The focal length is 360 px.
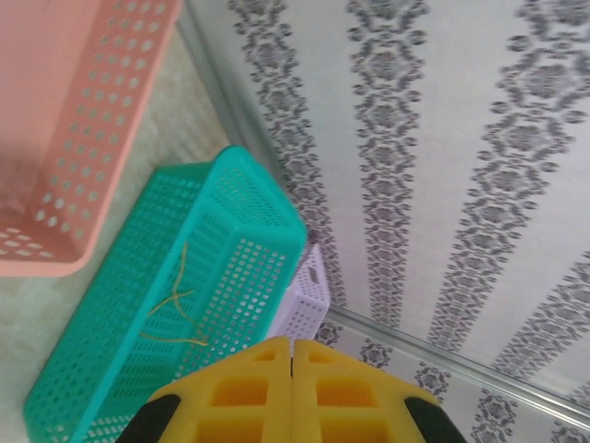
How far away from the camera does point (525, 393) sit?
0.752 meters

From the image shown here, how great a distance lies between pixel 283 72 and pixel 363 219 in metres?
0.263

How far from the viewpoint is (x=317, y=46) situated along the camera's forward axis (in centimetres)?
36.5

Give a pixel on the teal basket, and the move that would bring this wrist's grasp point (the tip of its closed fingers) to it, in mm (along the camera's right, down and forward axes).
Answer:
(230, 240), offset (-89, -10, 460)

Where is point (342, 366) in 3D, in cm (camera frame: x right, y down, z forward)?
(1.1, 2.9, 7.5)

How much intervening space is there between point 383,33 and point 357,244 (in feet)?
1.259

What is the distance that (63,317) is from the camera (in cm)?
35.1

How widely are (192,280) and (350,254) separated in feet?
1.026

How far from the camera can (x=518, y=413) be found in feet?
2.449

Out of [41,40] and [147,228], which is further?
[147,228]

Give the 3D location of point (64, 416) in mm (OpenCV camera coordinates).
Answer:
(-185, 158, 295)

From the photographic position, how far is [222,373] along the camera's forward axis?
2.86 inches

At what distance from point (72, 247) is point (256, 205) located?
0.792 feet

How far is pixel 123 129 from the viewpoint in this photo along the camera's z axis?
10.53 inches

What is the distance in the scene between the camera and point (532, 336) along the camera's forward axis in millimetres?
605

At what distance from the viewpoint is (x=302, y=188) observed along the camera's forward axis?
58.8 cm

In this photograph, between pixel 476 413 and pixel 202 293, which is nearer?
pixel 202 293

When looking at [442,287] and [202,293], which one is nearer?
[202,293]

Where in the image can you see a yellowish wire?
(175, 296)
